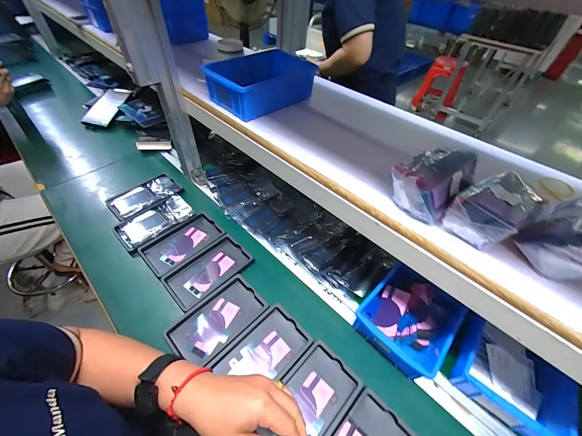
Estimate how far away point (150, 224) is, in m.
0.585
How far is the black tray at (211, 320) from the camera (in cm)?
45.2
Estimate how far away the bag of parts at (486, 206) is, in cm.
29.6
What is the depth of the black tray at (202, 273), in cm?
51.4
